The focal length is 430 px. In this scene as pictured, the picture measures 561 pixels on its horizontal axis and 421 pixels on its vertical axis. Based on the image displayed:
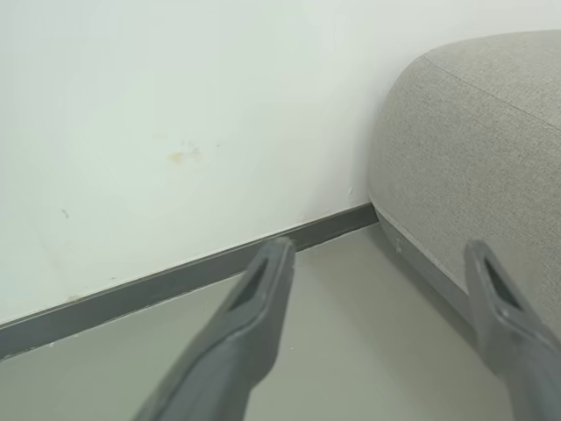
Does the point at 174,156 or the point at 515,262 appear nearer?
the point at 515,262

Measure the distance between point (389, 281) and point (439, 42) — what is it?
1.189 feet

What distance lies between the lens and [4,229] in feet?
1.611

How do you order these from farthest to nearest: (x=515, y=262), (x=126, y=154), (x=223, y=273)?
(x=223, y=273) > (x=126, y=154) > (x=515, y=262)

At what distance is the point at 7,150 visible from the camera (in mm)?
451

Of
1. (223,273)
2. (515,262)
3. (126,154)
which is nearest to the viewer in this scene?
(515,262)

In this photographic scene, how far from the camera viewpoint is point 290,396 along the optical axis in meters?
0.510

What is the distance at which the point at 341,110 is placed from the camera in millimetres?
589

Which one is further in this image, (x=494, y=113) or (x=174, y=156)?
(x=174, y=156)

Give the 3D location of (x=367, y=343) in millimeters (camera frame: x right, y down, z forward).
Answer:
(118, 181, 561)

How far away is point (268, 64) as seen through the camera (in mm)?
511

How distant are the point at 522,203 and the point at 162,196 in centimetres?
40.7

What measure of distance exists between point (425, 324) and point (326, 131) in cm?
30.9

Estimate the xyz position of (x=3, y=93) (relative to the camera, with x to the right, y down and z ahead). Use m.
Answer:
(-0.236, -0.101, 0.425)

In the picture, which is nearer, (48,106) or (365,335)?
(48,106)

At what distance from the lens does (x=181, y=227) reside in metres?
0.586

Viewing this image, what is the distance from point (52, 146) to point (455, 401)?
0.525 m

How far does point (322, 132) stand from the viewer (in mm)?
595

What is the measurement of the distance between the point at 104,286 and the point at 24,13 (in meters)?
0.318

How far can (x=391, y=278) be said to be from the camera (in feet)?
2.123

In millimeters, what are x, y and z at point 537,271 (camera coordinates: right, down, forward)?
(247, 58, 368)

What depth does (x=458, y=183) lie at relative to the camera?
44.1 centimetres

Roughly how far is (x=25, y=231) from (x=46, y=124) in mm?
122
